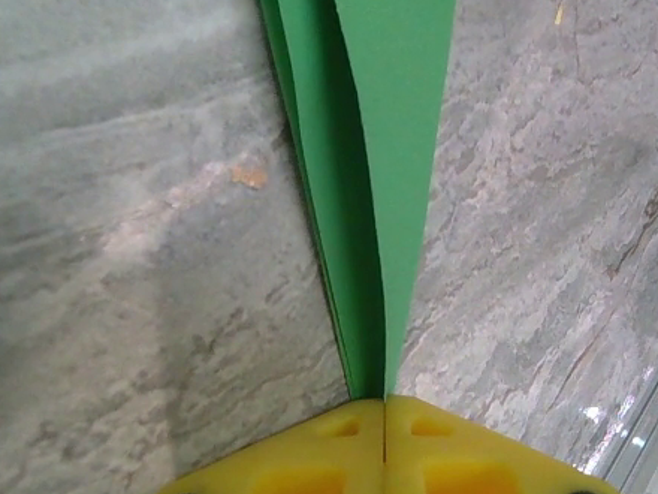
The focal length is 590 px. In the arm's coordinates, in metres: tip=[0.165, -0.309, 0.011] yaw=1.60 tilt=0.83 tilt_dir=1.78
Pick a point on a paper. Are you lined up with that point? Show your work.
Paper: pixel (371, 77)
Where the gripper would land if it went straight down: (367, 426)
Gap right in the picture ≈ -0.002 m
Gap up in the picture ≈ 0.056 m
Picture right, in the arm's axes = (cos(yaw), sin(yaw)) = (cos(1.60), sin(1.60)) = (-0.029, 1.000)
Picture up, in the arm's axes = (-sin(yaw), cos(yaw)) = (-1.000, -0.029)
Move = gap right * picture right + gap up * picture up = -0.002 * (-0.029, 1.000) + 0.056 * (-1.000, -0.029) = (-0.056, -0.004) m
New position = tip + move = (0.165, -0.309) + (-0.056, -0.004) = (0.109, -0.313) m
Distance to move = sqrt((-0.056)^2 + (-0.004)^2) = 0.056 m
Lined up (within 0.02 m)? 0.056 >= 0.02, so no
